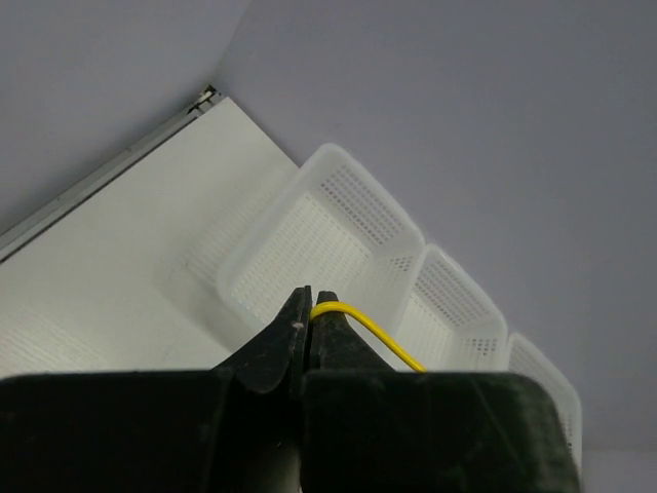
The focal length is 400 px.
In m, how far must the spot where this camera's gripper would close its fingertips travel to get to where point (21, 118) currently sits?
0.359

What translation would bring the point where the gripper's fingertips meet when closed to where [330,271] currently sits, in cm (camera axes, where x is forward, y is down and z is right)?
(55.9, 1.8, 0.3)

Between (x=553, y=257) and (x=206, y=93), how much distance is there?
65.7 centimetres

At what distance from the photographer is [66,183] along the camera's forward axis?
512 millimetres

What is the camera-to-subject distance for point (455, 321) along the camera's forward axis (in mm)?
838

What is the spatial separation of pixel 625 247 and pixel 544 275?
13.1cm

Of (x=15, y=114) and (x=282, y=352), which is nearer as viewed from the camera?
(x=282, y=352)

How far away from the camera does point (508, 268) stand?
2.354 feet

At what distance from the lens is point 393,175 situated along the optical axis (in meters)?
0.688

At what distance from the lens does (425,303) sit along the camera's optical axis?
0.821m

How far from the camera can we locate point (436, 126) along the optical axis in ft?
1.945

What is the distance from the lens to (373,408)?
0.033m

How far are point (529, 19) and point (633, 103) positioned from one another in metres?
0.158

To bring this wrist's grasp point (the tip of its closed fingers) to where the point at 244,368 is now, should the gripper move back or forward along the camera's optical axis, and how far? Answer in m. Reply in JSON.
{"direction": "back", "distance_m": 0.073}

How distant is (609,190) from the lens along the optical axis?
547mm

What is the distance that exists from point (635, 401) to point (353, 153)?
0.753 metres

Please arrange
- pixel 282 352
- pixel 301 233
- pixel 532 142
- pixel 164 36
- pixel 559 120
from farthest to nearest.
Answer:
pixel 301 233 → pixel 532 142 → pixel 559 120 → pixel 164 36 → pixel 282 352

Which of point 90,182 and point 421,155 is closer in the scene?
point 90,182

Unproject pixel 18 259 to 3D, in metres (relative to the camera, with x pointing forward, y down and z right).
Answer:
(0.455, 0.008, -0.358)

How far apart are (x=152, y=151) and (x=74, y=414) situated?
63.2 cm

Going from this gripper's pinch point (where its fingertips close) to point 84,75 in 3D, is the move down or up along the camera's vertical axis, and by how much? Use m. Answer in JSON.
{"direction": "up", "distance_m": 0.185}

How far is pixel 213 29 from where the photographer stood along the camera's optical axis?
1.775 ft

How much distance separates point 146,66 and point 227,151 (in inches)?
8.41

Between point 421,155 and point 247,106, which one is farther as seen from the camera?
point 247,106

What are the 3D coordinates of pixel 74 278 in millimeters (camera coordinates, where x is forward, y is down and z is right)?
(481, 32, -311)

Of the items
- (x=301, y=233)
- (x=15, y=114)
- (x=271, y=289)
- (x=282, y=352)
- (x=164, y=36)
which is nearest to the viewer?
(x=282, y=352)

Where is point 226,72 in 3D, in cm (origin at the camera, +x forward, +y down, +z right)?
(68.9, -31.0, -18.1)
